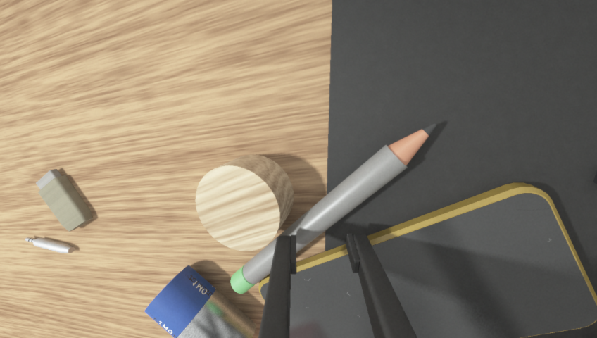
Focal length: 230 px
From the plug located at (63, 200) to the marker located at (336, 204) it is 8 inches.
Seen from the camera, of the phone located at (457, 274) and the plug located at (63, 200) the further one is the plug.
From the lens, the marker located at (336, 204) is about 4 inches away.
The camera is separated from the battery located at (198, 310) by 5 inches.
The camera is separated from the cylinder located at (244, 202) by 4 inches.
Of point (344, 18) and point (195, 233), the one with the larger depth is point (195, 233).
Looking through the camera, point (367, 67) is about 4 inches away.
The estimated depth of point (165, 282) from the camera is 7 inches.
